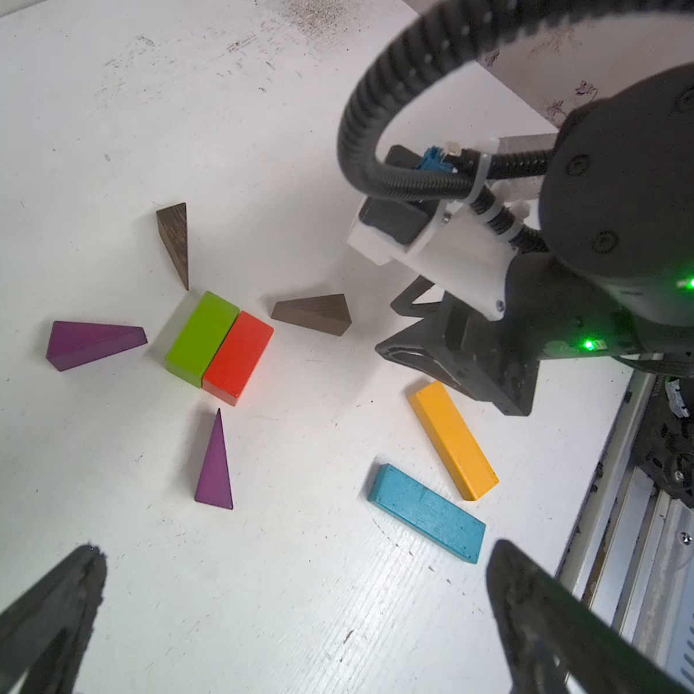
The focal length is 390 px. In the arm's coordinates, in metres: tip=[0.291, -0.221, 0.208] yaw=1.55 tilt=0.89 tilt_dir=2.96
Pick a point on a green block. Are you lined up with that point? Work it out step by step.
Green block: at (201, 336)
Spot straight below the gripper: (243, 534)
Gap right in the picture ≈ -0.039 m
Gap up in the picture ≈ 0.125 m
Picture right, in the arm's axes = (cos(yaw), sin(yaw)) = (cos(1.55), sin(1.55)) = (0.021, 1.000)
Picture up, in the arm's axes = (-sin(yaw), cos(yaw)) = (-1.000, 0.021)
Move = gap right × picture right + gap up × picture up = -0.039 × (0.021, 1.000) + 0.125 × (-1.000, 0.021) = (-0.126, -0.036) m
Goal = tip + move = (0.291, -0.221) + (-0.126, -0.036) = (0.165, -0.257) m
Distance to move = √((-0.126)² + (-0.036)²) = 0.131 m
Lined up (within 0.02 m)? 0.131 ≥ 0.02, so no
